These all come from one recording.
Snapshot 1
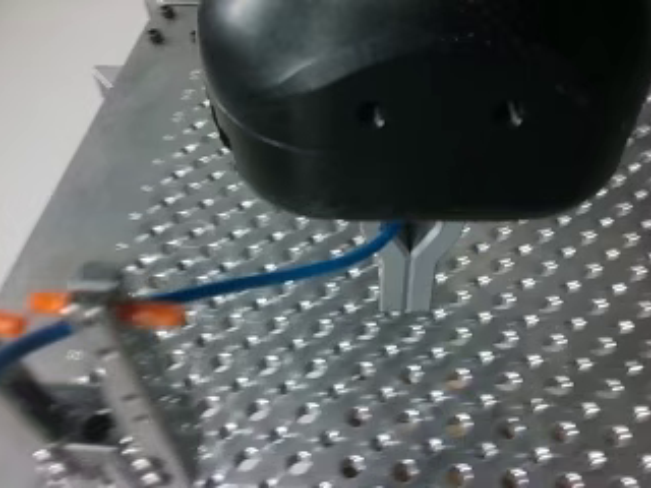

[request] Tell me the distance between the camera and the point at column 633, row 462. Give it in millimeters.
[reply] 224 mm
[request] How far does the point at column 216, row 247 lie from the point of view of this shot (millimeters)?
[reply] 299 mm
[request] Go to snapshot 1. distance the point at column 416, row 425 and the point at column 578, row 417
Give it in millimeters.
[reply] 64 mm
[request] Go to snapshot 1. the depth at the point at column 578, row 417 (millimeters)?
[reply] 237 mm
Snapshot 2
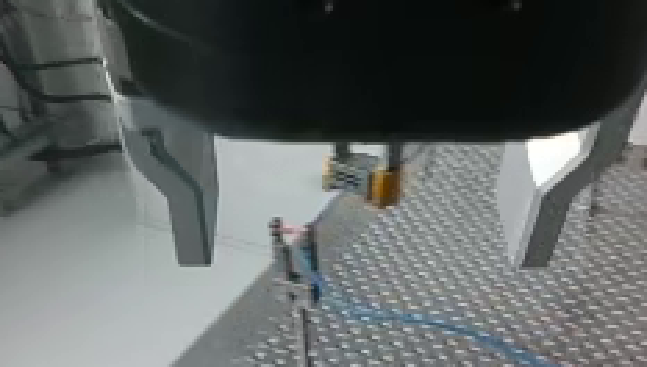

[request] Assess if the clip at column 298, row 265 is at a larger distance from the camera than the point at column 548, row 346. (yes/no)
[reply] No
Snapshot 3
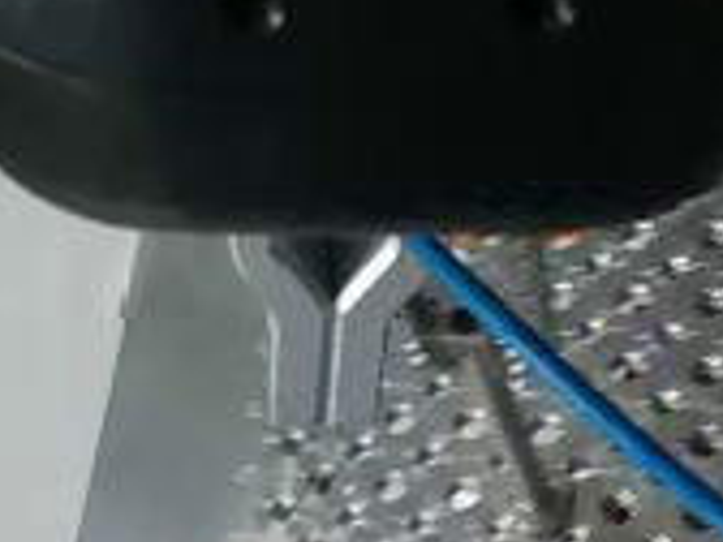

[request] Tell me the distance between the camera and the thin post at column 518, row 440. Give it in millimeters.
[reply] 358 mm
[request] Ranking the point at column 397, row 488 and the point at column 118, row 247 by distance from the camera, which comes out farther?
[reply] The point at column 118, row 247
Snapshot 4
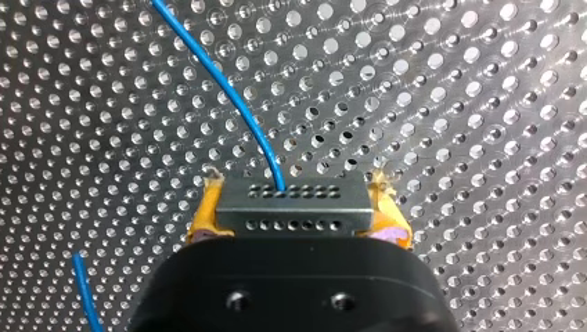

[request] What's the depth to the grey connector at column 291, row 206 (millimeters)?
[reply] 109 mm
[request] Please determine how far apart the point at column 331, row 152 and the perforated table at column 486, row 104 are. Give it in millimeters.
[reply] 101 mm
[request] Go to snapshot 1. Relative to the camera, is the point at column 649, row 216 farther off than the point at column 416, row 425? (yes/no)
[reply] Yes
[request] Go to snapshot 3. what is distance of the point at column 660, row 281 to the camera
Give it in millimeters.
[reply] 372 mm
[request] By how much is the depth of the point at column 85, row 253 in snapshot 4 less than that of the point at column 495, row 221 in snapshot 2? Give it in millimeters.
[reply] 477 mm
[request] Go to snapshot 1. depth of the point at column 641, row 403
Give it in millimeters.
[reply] 238 mm
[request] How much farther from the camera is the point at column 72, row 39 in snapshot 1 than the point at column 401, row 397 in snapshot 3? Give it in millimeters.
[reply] 74 mm
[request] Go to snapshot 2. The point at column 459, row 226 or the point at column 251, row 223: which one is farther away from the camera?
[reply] The point at column 251, row 223
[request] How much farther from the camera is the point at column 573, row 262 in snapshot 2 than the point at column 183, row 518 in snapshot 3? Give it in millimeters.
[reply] 418 mm
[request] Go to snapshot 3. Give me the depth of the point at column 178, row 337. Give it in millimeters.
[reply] 399 mm
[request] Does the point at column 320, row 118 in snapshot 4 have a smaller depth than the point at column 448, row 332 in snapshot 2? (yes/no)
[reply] Yes
